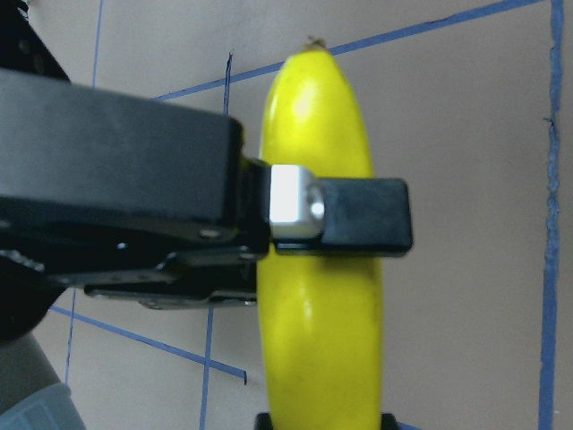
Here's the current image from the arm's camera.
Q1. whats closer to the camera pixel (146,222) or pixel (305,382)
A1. pixel (146,222)

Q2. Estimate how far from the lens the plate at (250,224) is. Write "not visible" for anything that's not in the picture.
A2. not visible

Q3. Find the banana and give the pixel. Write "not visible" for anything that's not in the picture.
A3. (318,304)

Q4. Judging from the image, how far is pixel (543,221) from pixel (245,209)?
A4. approx. 32.4 cm

